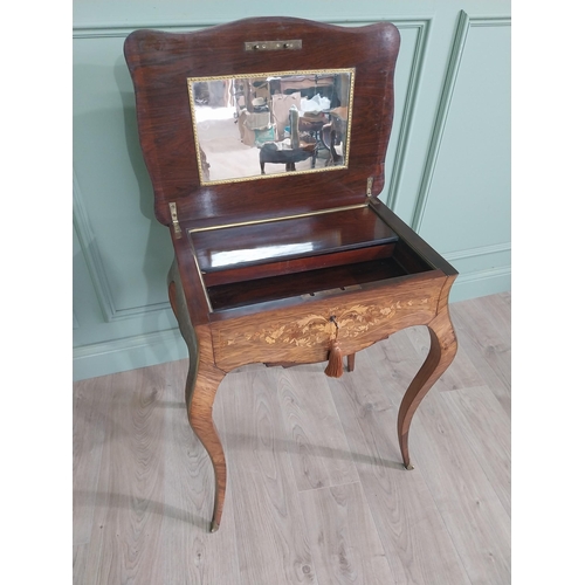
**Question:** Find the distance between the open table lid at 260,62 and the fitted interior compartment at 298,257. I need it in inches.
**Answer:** about 16.3 in

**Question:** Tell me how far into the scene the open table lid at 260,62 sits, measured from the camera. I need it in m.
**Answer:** about 1.300 m

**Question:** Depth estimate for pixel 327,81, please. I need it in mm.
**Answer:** about 1363 mm

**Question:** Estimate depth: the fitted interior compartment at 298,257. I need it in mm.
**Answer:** about 1385 mm

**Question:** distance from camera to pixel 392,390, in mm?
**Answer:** about 1928 mm

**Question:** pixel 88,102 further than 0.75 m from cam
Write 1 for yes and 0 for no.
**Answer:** 1

